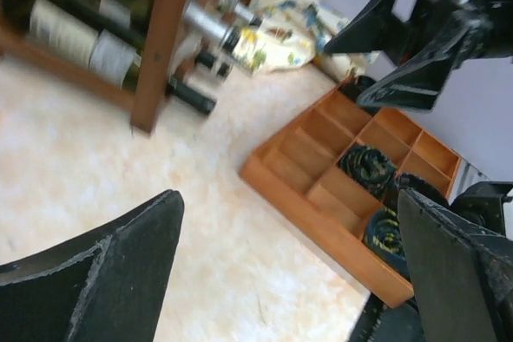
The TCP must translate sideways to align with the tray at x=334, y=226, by 6 centimetres right.
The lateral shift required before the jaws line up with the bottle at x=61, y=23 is 27 centimetres left.
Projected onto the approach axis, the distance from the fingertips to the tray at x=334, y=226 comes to 14 centimetres.
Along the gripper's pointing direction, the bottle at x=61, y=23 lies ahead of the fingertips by 32 centimetres.
